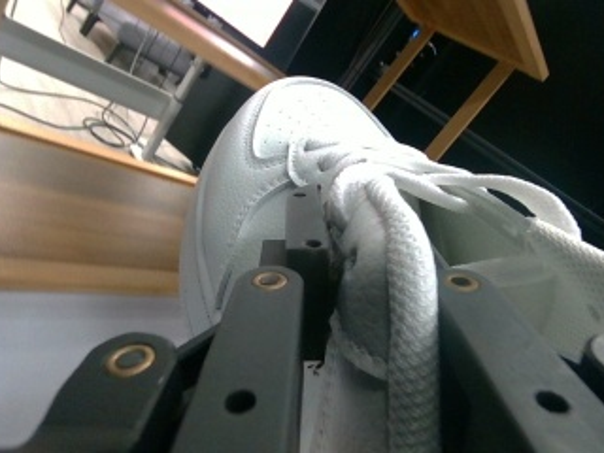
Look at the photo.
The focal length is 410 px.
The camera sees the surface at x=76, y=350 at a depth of 25.1 cm.
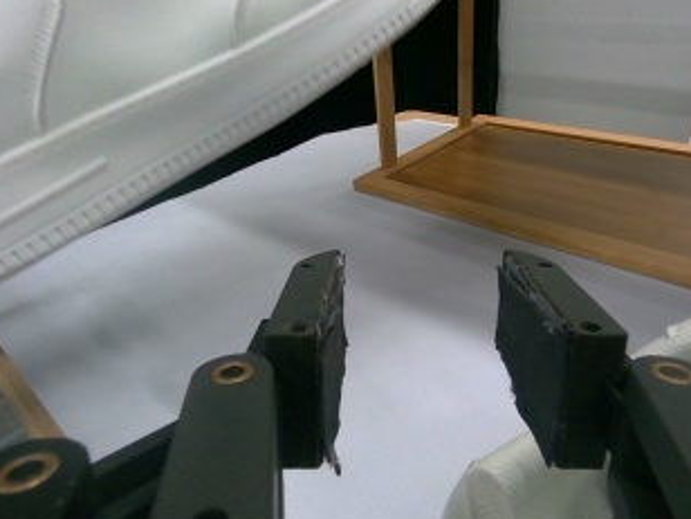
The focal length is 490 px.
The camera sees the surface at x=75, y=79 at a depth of 18.2 cm.
